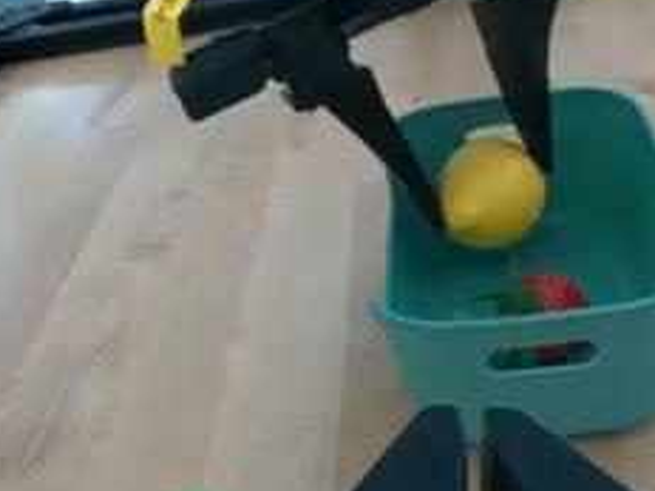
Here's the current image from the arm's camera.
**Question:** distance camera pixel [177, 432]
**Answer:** Approx. 34 centimetres.

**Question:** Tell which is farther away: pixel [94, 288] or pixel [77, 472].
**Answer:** Pixel [94, 288].

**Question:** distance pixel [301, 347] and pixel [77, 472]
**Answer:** Approx. 10 centimetres.

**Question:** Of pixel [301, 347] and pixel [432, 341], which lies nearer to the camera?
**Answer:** Pixel [432, 341].

